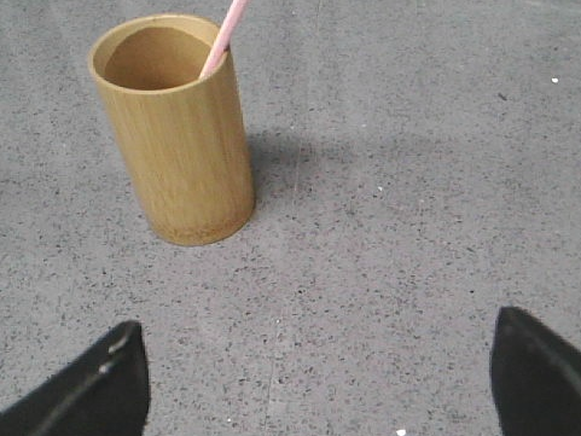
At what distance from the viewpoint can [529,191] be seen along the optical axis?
16.68 inches

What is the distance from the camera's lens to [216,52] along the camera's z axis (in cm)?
32.8

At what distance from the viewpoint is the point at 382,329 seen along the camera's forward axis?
35.6cm

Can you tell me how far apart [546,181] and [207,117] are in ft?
0.838

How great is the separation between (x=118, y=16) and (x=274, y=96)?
0.214 m

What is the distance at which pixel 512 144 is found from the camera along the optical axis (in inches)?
18.04

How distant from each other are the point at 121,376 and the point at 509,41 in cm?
54.6

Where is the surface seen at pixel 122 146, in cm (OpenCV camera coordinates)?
(-9.8, -4.2, 35.2)

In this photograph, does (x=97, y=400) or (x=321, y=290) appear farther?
(x=321, y=290)

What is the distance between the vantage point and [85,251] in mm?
408

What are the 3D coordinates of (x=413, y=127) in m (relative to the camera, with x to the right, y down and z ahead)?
(0.100, -0.074, 0.478)

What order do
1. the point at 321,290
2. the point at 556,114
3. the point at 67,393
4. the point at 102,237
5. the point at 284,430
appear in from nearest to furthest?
the point at 67,393, the point at 284,430, the point at 321,290, the point at 102,237, the point at 556,114

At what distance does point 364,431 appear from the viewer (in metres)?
0.316

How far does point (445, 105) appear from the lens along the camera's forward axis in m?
0.495

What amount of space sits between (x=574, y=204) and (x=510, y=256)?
71 millimetres

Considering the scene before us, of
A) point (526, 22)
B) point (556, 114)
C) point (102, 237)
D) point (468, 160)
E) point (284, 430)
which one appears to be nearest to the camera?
point (284, 430)

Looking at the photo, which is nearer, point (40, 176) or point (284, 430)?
point (284, 430)

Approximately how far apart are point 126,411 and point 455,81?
474 mm

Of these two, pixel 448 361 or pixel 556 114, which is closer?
pixel 448 361

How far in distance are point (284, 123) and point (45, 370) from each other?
0.253 meters

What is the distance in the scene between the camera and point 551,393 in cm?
8.8

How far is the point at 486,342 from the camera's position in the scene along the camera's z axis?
0.346 m

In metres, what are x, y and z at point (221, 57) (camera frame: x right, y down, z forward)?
(-0.038, -0.089, 0.330)
